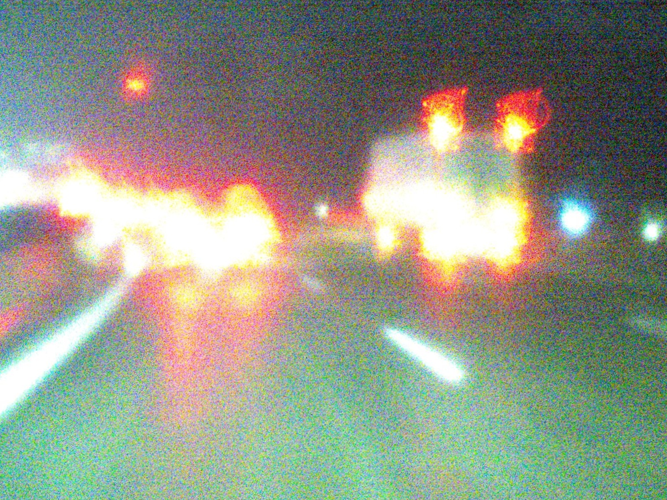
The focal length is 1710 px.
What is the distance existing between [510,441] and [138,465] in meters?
2.43

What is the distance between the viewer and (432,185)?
4991cm

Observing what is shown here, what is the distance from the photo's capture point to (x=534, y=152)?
50148 mm

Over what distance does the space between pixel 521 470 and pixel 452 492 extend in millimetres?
912

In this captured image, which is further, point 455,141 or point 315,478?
point 455,141

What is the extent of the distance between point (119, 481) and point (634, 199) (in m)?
53.5

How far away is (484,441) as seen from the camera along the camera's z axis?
1092 cm

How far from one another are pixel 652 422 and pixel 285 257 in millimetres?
22489

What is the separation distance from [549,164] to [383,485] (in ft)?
136

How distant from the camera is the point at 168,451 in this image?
10.5m

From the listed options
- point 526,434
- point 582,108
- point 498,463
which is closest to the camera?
point 498,463

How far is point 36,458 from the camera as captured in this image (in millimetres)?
10359

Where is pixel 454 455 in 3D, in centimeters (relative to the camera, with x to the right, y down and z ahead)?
(75, 127, 1065)

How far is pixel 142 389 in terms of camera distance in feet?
45.9

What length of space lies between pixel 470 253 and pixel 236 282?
54.8 ft

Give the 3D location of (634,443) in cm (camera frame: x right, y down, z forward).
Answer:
(197, 126, 1126)

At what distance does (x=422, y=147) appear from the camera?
5010 centimetres

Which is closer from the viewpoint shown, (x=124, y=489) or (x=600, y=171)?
(x=124, y=489)

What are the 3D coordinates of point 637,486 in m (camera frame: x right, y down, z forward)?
(1.68, 1.30, 9.47)

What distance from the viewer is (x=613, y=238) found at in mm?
61816

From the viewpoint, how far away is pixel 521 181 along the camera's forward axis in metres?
50.2

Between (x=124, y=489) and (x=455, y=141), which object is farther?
(x=455, y=141)

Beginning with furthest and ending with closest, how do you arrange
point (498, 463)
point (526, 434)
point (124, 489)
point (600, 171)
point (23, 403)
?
1. point (600, 171)
2. point (23, 403)
3. point (526, 434)
4. point (498, 463)
5. point (124, 489)
